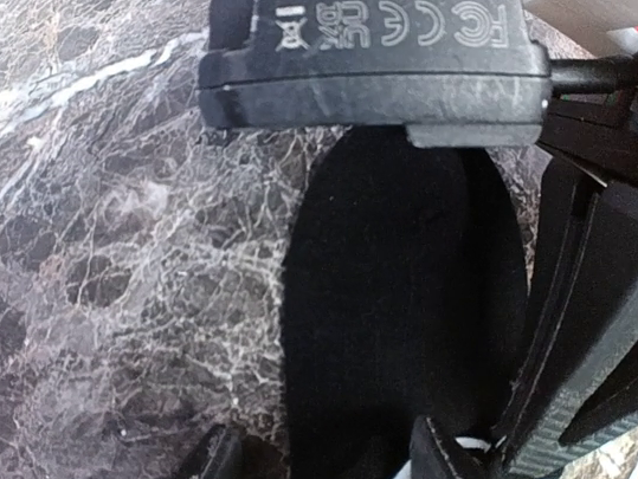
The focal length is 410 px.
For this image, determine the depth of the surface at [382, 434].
Approximately 10.1cm
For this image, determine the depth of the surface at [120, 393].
Approximately 9.6cm
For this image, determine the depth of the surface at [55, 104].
Approximately 10.7cm
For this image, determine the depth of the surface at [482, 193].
Approximately 12.1cm
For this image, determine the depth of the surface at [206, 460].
Approximately 7.9cm
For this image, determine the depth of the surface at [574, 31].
Approximately 6.7cm
